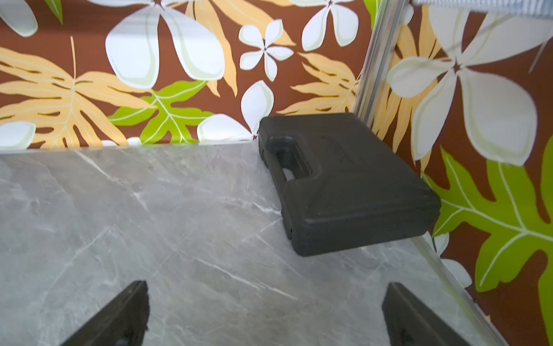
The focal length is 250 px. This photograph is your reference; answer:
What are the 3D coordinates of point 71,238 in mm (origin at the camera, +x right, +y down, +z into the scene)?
(-248, 73, 299)

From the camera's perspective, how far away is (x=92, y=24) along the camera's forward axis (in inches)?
13.90

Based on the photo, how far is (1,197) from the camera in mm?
334

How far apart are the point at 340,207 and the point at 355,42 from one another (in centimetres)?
32.1

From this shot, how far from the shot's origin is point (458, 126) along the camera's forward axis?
33.9cm

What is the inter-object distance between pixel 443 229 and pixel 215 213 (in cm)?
32.8

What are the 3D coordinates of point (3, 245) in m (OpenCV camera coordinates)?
(-0.316, 0.077, 0.284)

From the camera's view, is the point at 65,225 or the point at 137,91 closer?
the point at 65,225

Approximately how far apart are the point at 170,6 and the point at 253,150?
10.07 inches

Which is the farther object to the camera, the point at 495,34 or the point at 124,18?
the point at 124,18

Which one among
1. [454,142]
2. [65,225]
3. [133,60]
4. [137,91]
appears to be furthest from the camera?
[137,91]

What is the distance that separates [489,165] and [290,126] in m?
0.259

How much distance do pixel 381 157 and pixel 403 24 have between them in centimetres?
23.1

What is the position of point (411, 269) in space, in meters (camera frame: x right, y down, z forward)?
(0.162, 0.106, 0.317)

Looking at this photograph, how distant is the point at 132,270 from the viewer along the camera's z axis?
279mm

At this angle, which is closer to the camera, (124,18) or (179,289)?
(179,289)

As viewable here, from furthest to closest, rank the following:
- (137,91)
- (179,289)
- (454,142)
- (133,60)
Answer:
(137,91), (133,60), (454,142), (179,289)

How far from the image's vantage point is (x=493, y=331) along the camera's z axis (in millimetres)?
317

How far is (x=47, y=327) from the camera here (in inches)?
9.13

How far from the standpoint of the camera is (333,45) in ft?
1.478

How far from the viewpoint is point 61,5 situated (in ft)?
1.088

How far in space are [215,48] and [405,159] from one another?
1.227 feet

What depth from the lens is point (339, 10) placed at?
16.45 inches
